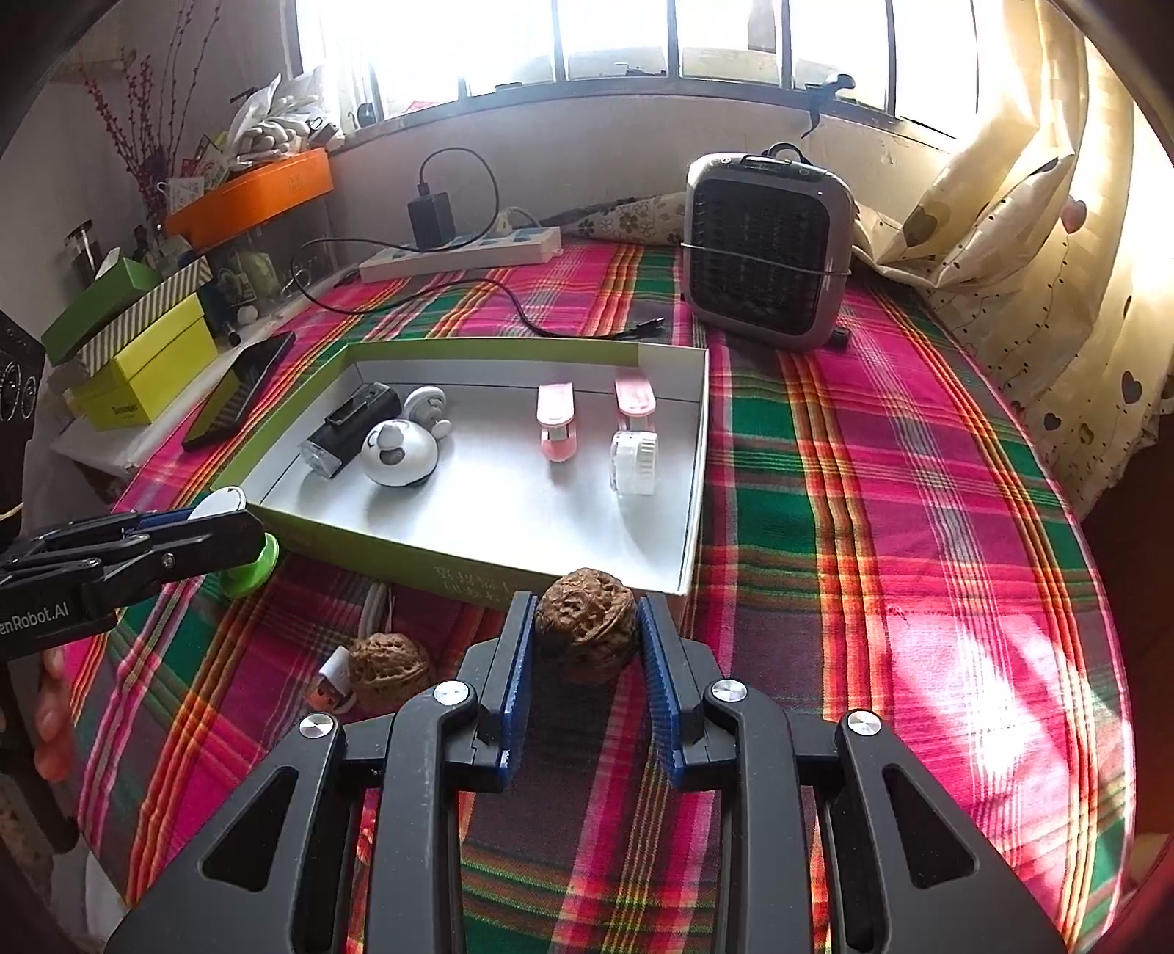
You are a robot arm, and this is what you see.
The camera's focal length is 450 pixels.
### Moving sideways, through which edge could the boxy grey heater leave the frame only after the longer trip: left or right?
Left

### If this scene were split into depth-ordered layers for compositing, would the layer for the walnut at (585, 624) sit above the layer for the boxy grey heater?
Yes

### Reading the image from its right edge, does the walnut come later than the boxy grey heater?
Yes

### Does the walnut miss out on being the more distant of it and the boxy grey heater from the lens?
Yes

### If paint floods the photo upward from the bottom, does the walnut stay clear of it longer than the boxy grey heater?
No

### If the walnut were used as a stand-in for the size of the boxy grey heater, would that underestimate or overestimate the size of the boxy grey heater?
Underestimate

